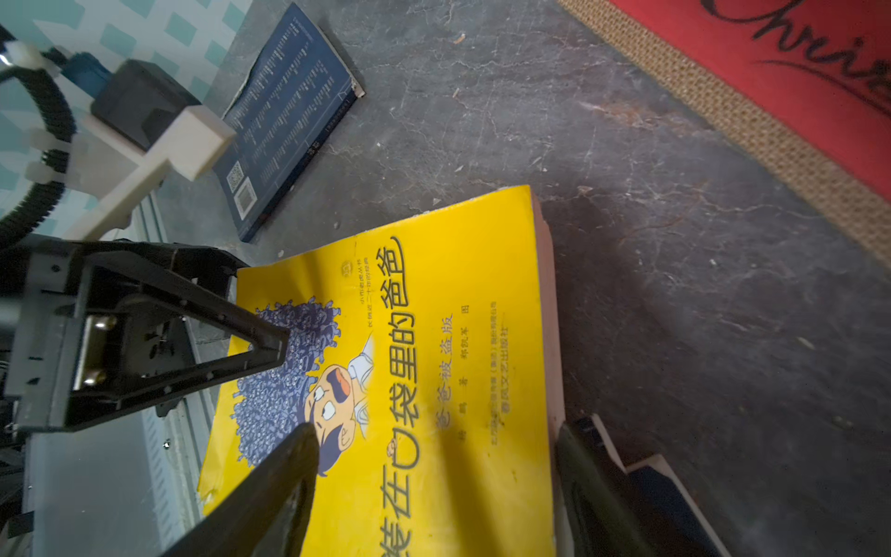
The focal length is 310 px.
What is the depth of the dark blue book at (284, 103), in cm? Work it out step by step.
Real size ≈ 18.5 cm
Edge pixels: (221, 186), (330, 45)
Size in pixels = sqrt((330 - 221)^2 + (186 - 45)^2) = 178 px
Distance = focal length * real size / size in pixels = 310 * 18.5 / 178 = 32.2 cm
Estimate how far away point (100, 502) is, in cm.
38.8
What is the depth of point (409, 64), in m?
0.243
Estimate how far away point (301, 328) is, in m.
0.182
